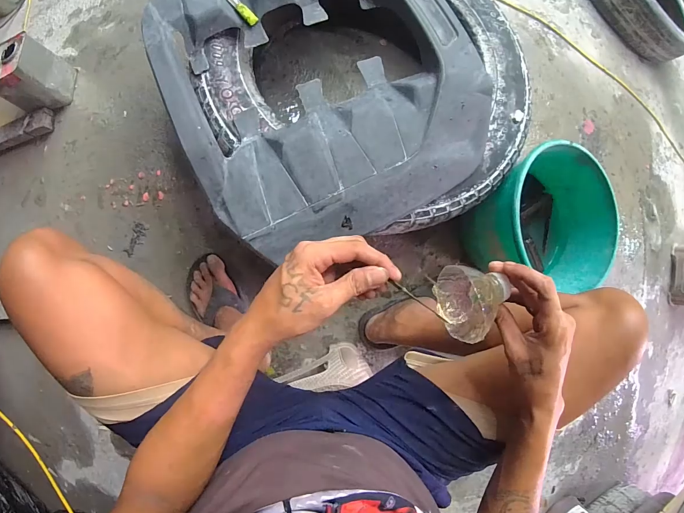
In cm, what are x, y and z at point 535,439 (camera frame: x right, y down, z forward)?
(20.2, 18.5, 28.8)

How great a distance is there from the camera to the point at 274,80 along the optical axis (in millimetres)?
684

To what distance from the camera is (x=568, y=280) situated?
1.985 ft

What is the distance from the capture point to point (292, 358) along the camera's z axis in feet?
2.338

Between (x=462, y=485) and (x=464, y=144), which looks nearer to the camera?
(x=464, y=144)

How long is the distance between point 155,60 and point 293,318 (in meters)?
0.394

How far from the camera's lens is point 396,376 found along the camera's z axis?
0.465m

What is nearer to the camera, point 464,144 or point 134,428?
point 134,428

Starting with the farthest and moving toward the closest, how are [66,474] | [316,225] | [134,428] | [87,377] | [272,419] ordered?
1. [66,474]
2. [316,225]
3. [272,419]
4. [134,428]
5. [87,377]

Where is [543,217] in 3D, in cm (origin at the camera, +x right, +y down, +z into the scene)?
(44.9, -8.7, 69.7)

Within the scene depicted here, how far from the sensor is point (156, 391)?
32.1cm

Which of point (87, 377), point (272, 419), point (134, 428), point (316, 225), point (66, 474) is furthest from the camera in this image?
point (66, 474)

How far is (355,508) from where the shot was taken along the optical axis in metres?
0.254

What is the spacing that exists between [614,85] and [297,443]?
4.446ft

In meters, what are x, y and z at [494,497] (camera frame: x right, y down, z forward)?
(0.181, 0.273, 0.311)

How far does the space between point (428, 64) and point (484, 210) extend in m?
0.282

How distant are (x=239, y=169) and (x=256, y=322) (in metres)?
0.221

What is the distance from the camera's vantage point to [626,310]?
1.003 ft

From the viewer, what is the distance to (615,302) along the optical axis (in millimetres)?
322

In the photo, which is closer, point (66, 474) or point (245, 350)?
point (245, 350)

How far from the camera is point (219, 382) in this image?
29.6 cm

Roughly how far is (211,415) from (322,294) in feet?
0.515

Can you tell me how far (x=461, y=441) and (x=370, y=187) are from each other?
34.5 cm
